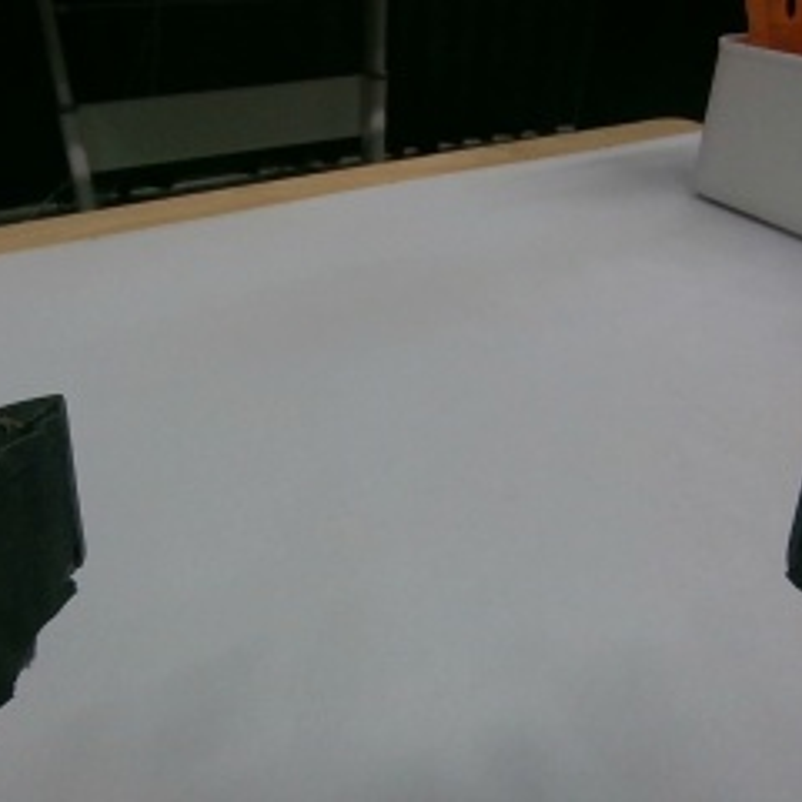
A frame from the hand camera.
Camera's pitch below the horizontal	36 degrees
